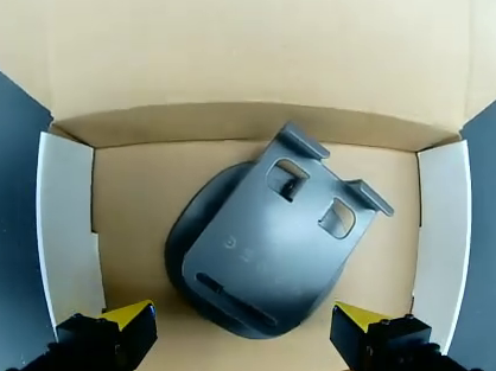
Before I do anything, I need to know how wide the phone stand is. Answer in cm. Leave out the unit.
7.1

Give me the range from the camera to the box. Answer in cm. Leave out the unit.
9.9

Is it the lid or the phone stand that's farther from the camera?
phone stand

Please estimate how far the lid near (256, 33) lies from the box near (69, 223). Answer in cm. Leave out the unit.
11.3

